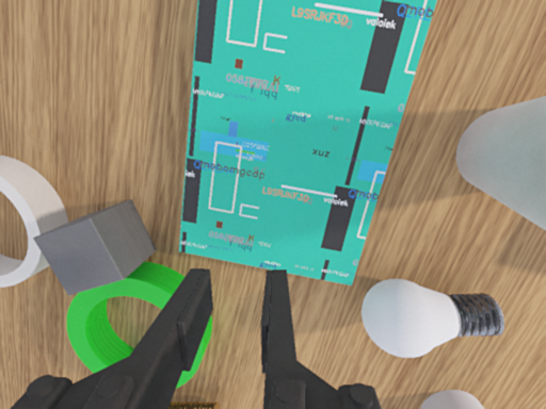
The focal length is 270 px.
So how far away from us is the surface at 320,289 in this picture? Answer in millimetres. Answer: approximately 206 mm
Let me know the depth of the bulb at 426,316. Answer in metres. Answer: approximately 0.158 m
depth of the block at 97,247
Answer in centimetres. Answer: approximately 16.3 cm
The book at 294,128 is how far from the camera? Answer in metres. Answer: approximately 0.161 m
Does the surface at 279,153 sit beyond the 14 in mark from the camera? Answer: nope
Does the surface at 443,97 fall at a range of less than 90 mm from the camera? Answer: nope
